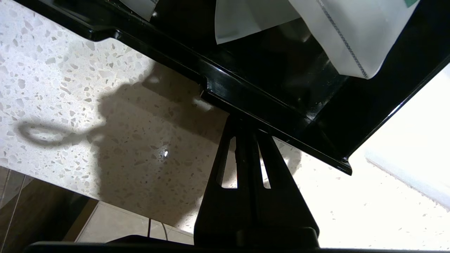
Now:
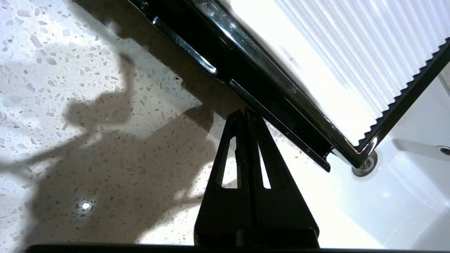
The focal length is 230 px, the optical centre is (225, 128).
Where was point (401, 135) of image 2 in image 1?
out of view
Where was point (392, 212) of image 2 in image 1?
out of view
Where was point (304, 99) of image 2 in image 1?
moved
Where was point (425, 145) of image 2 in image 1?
out of view
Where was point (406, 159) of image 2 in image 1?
out of view
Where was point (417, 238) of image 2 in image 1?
out of view
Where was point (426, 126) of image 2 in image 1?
out of view
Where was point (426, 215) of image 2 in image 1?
out of view
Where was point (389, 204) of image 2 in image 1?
out of view
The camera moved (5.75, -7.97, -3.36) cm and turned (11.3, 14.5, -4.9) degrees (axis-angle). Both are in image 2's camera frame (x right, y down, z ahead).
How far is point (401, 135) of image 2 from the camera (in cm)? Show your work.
In image 1: out of view, so can't triangulate
Estimated depth ≈ 35.5 cm
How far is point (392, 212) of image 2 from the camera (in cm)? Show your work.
In image 1: out of view, so can't triangulate
Estimated depth ≈ 45.8 cm
